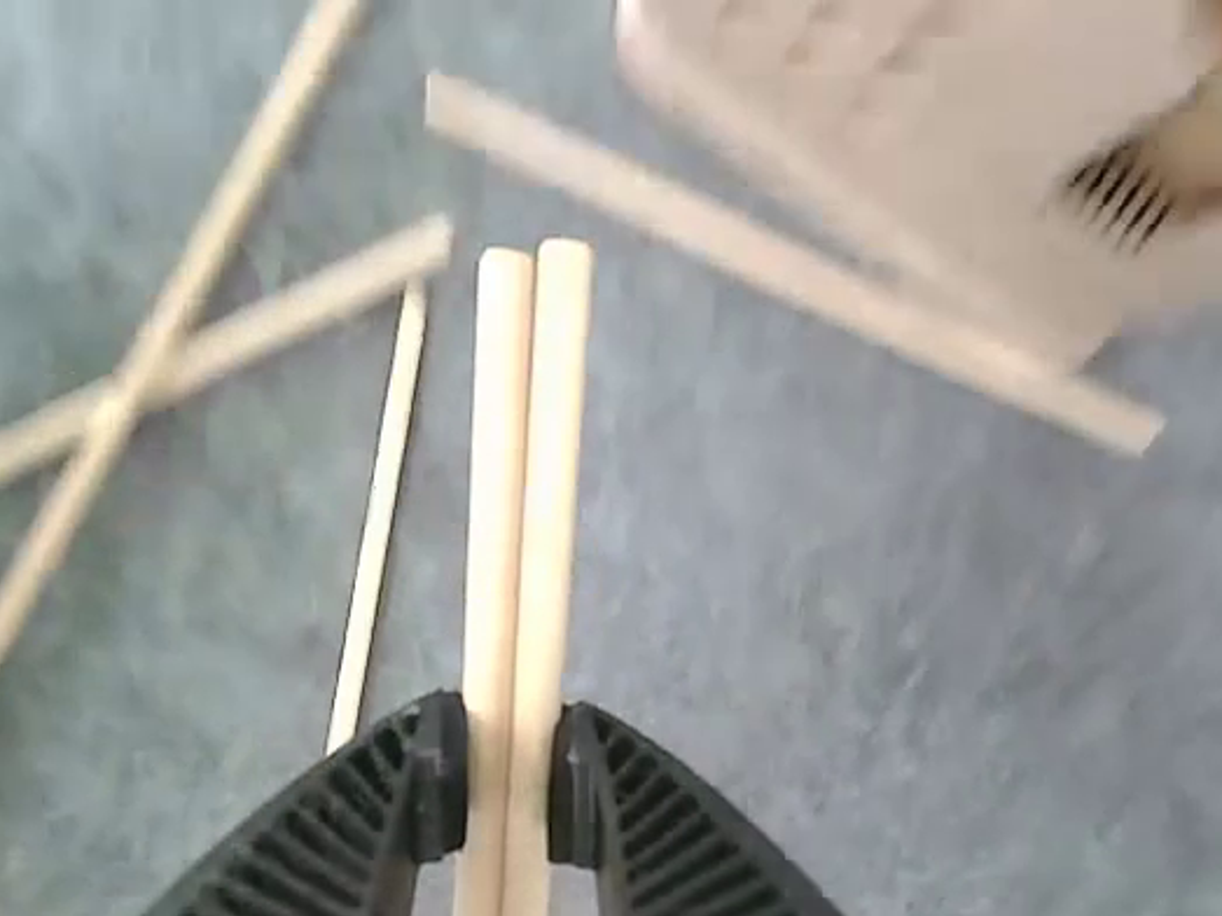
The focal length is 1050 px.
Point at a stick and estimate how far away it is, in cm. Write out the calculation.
Pixel: (475, 118)
Edge pixels: (429, 98), (1148, 442)
Size in the image = sqrt((1148 - 429)^2 + (442 - 98)^2) = 797 px
Physical size ≈ 19.3 cm
Distance = focal length * physical size / size in the image = 1050 * 19.3 / 797 = 25.4 cm
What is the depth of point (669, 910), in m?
0.095
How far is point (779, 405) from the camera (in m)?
0.254
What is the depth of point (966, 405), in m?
0.259
